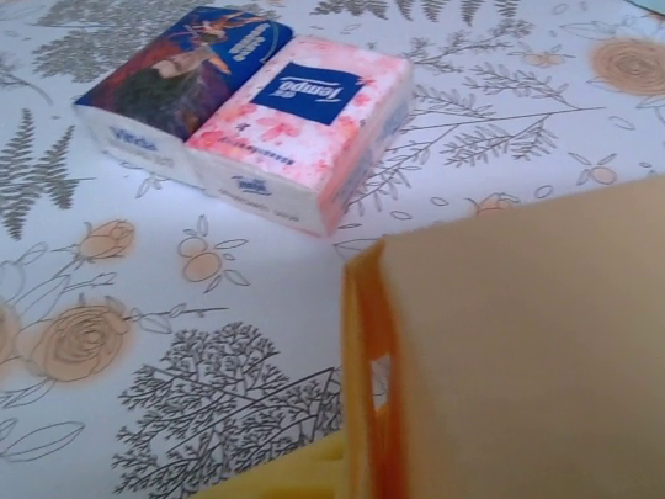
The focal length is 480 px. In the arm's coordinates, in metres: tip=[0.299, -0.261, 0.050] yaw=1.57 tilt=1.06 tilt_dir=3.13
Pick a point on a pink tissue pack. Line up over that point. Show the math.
Pink tissue pack: at (287, 148)
Going straight down, the gripper lands at: (390, 491)
Gap right in the image: about -0.032 m
Gap up in the image: about 0.096 m
Image right, in the arm's axes = (cos(yaw), sin(yaw)) = (cos(1.57), sin(1.57)) = (0.001, 1.000)
Image up, in the arm's axes = (-sin(yaw), cos(yaw)) = (-1.000, 0.001)
Move = gap right * image right + gap up * image up = -0.032 * (0.001, 1.000) + 0.096 * (-1.000, 0.001) = (-0.096, -0.032) m
Goal = tip + move = (0.299, -0.261) + (-0.096, -0.032) = (0.203, -0.293) m
Distance to move = sqrt((-0.096)^2 + (-0.032)^2) = 0.101 m
Already lined up (within 0.02 m)? 0.101 >= 0.02, so no
